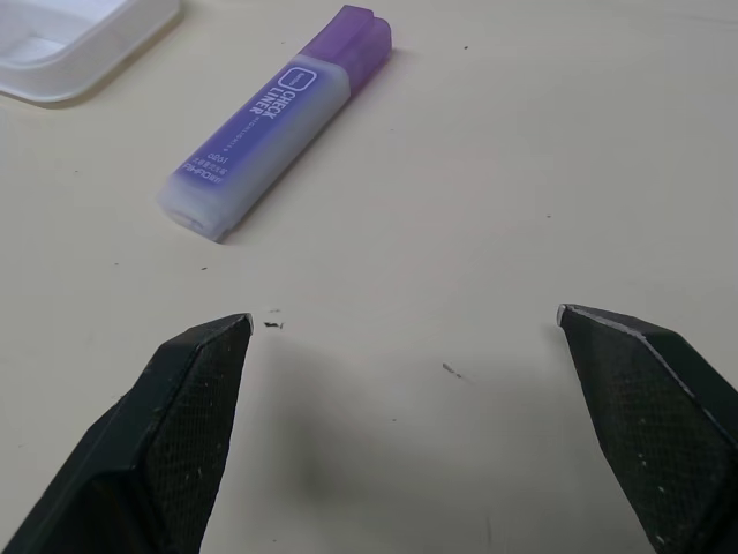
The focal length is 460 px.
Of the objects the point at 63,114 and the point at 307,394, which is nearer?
the point at 307,394

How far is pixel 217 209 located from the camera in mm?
140

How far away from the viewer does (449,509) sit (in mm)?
99

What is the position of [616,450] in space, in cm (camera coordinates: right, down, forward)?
(4.5, 3.1, 8.0)

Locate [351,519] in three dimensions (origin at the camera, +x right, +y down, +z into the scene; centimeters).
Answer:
(-0.3, 5.3, 9.9)

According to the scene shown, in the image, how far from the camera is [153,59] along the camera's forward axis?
0.691 ft

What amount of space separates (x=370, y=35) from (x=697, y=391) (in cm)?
16.8

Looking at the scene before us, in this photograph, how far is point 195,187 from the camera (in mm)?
141

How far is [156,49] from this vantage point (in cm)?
21.5

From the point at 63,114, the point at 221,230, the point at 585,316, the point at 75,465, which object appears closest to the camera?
the point at 75,465

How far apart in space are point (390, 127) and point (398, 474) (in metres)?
0.126

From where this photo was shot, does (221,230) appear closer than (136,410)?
No

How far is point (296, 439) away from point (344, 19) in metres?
0.160

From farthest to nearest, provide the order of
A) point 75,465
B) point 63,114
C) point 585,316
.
point 63,114, point 585,316, point 75,465

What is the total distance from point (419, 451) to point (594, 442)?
0.038m

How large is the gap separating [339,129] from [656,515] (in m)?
0.153

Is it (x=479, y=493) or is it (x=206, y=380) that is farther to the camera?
(x=479, y=493)

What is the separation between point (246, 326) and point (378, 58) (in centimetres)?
13.8

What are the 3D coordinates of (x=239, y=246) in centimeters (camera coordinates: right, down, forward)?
(-4.0, -1.0, 14.8)

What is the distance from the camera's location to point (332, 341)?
125 millimetres

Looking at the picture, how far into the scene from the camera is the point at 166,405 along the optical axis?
63 millimetres

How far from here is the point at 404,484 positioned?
0.103m

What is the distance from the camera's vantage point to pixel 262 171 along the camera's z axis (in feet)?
0.491
